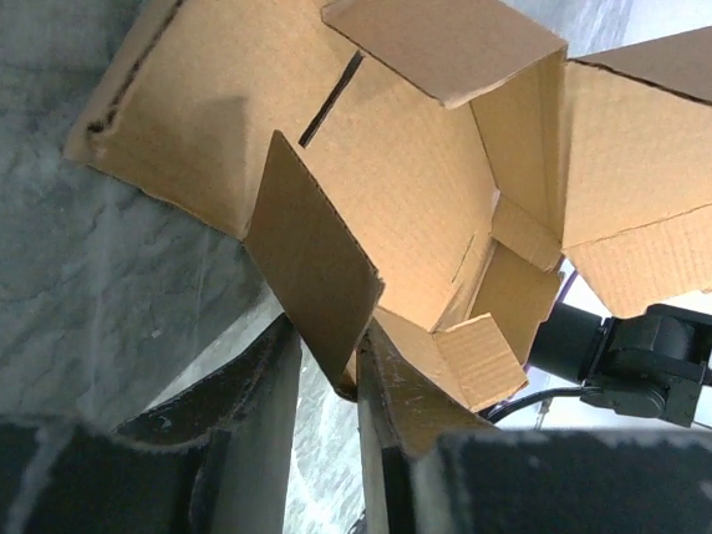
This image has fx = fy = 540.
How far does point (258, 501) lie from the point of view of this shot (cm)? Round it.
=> Somewhere near 9 cm.
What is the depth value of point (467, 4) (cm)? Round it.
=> That's 13 cm.
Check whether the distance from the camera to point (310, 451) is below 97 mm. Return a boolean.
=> false
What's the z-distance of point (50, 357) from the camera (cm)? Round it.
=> Maybe 11 cm.
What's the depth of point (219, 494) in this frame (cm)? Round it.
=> I'd estimate 6 cm.
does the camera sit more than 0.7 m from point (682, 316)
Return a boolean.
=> false
